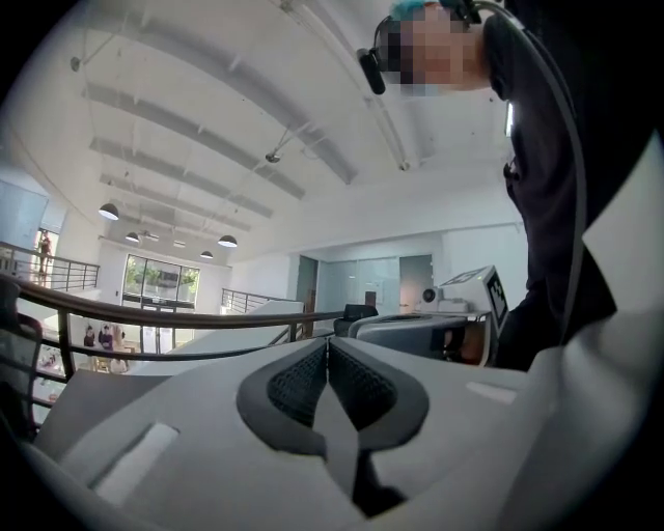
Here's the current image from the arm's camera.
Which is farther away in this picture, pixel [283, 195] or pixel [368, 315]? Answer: pixel [283, 195]
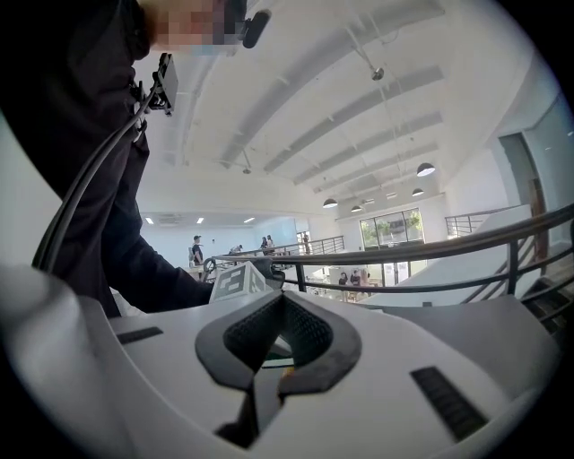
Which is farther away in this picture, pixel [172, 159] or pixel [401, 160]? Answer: pixel [401, 160]
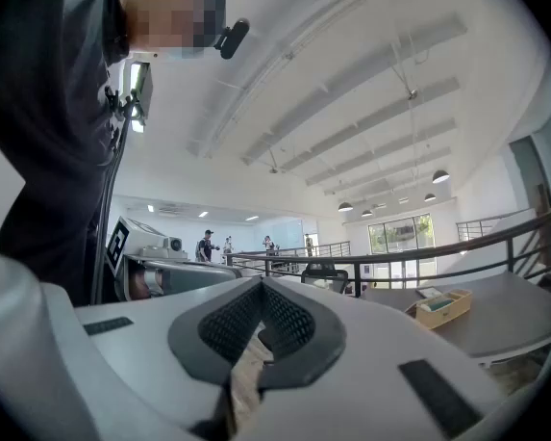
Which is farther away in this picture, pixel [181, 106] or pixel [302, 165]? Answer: pixel [302, 165]
